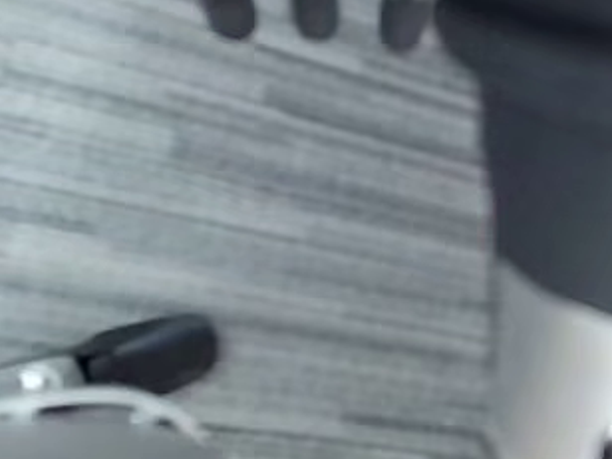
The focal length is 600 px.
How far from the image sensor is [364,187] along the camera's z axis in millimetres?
641

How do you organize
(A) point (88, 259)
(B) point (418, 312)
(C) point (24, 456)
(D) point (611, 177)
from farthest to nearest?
(B) point (418, 312) > (A) point (88, 259) > (C) point (24, 456) > (D) point (611, 177)

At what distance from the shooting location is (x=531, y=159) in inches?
2.03

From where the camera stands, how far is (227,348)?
0.61m

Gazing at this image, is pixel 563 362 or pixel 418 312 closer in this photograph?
pixel 563 362

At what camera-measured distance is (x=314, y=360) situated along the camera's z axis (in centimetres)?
62.4

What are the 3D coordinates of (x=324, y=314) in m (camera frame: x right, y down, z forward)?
(0.021, 0.083, 0.628)

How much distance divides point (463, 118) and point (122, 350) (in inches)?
16.42

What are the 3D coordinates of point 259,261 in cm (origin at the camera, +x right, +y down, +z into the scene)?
(-4.4, 2.8, 62.0)

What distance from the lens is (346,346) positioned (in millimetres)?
631

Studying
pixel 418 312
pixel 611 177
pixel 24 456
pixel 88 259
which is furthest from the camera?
pixel 418 312

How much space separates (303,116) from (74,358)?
30.1cm

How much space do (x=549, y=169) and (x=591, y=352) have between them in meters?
0.02

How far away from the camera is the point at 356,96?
645 mm

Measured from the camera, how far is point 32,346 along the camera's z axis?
1.920 ft

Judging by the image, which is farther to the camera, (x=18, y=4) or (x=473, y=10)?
(x=18, y=4)

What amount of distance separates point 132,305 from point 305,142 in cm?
22.5

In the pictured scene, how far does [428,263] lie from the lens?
2.129 ft

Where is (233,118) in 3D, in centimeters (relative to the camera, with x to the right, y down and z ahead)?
(-7.3, -11.6, 62.3)

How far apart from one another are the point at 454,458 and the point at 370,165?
317mm

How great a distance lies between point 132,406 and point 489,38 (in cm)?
22.7

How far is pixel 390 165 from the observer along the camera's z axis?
0.65 metres
